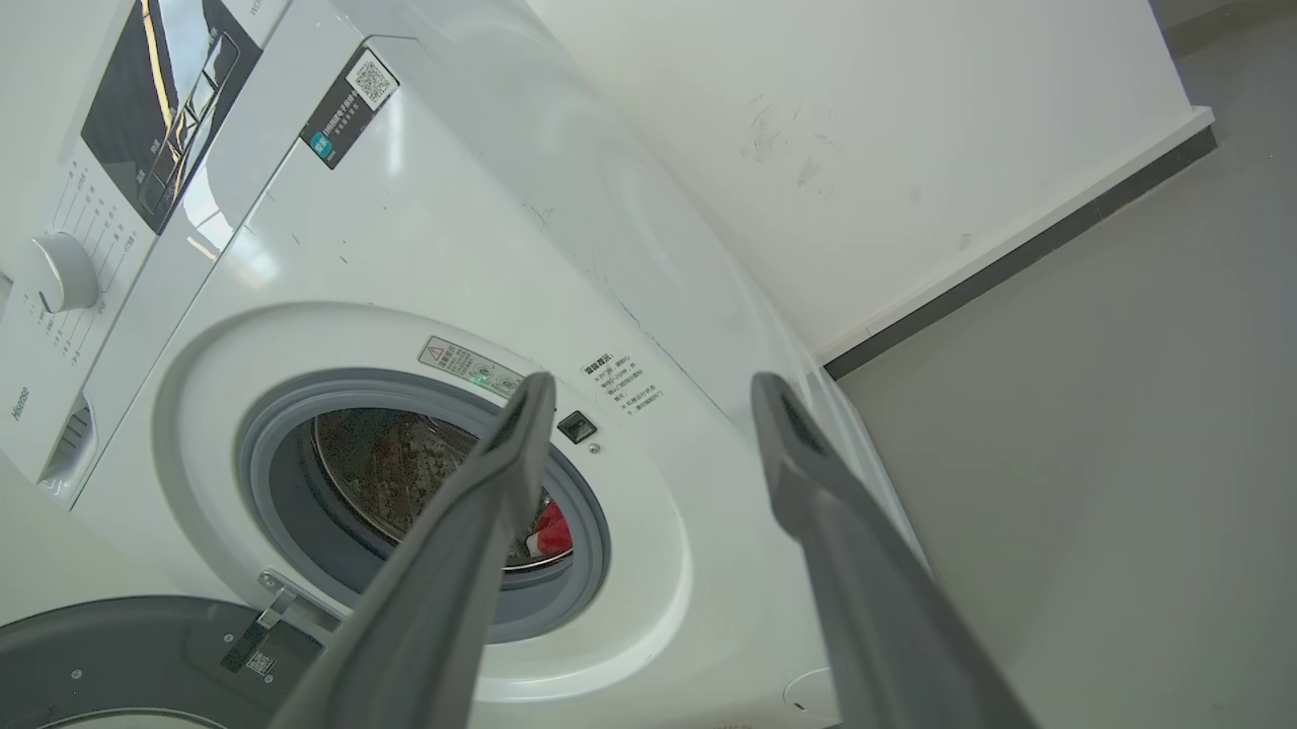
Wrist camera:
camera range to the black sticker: 26.5 cm
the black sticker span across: 2.7 cm
